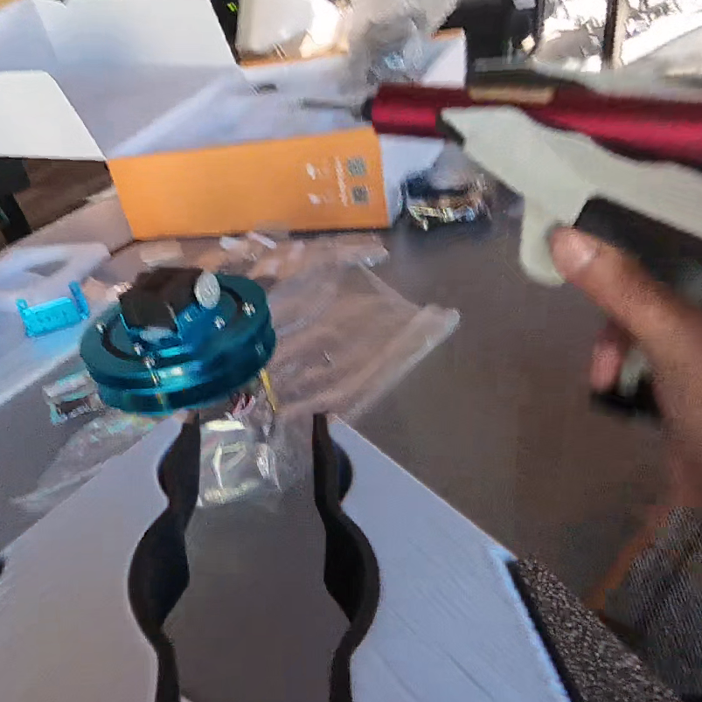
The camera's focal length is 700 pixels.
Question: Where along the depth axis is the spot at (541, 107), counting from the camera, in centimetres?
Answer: Approx. 27.9 cm.

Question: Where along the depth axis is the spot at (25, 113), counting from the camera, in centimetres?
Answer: Approx. 73.6 cm.

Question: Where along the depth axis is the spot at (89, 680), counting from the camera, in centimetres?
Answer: Approx. 6.8 cm.

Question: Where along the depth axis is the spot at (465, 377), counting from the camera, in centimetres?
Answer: Approx. 47.2 cm.

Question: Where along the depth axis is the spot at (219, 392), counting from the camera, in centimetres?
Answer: Approx. 40.9 cm.

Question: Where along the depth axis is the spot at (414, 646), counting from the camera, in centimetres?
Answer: Approx. 7.8 cm.

